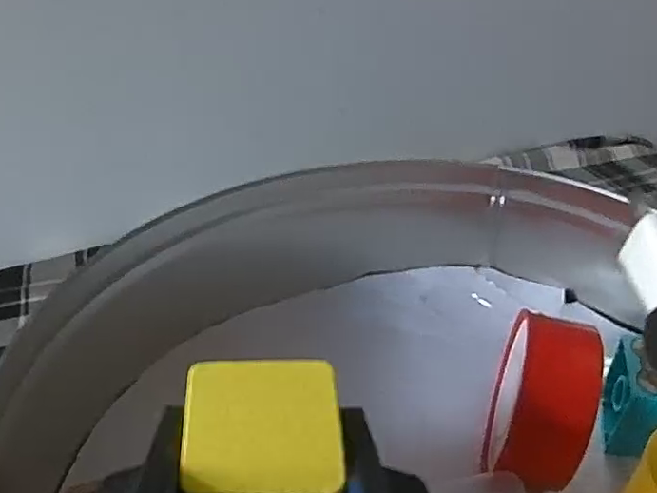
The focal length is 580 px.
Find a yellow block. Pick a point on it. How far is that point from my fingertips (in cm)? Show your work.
Where the fingertips would meet: pixel (260, 431), depth ≈ 13.1 cm
Yellow block: pixel (260, 460), depth ≈ 9.7 cm
Forward = object depth − fingertip depth = 9.7 − 13.1 = -3.4 cm
Right of the fingertips ≈ 0.0 cm
Down from the fingertips ≈ -0.4 cm
Total distance = √(forward² + right² + down²) = √((-3.4)² + 0.0² + (-0.4)²) = 3.4 cm
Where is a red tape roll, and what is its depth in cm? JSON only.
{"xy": [545, 400], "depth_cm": 14.0}
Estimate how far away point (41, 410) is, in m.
0.160
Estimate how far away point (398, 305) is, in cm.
24.5
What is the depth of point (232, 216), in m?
0.218
